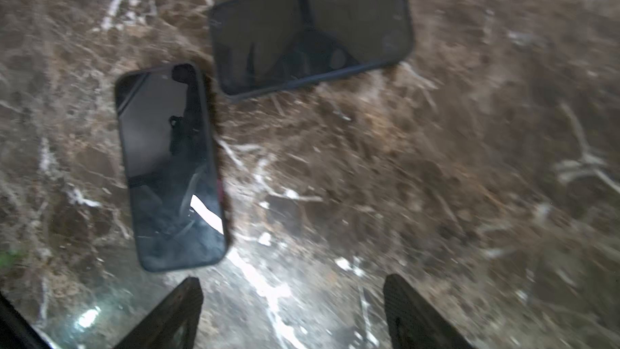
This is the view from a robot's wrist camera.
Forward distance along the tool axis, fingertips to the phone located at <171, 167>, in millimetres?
The phone located at <171, 167> lies ahead of the gripper tips, along the gripper axis, by 97 millimetres.
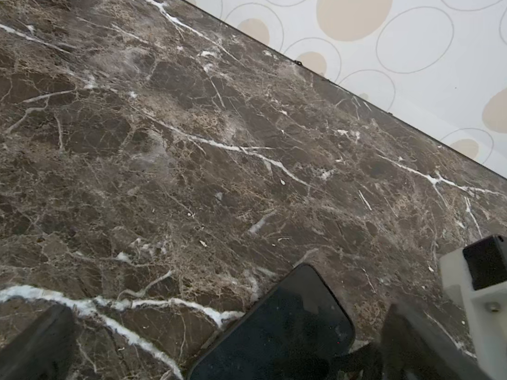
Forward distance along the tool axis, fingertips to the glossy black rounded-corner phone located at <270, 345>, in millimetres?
The glossy black rounded-corner phone located at <270, 345> lies ahead of the gripper tips, along the gripper axis, by 91 millimetres.
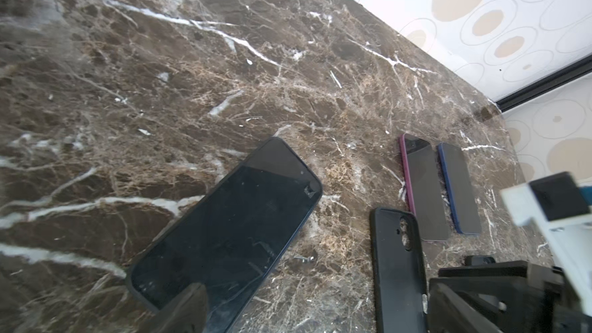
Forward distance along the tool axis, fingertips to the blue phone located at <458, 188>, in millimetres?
The blue phone located at <458, 188> lies ahead of the gripper tips, along the gripper axis, by 261 millimetres.
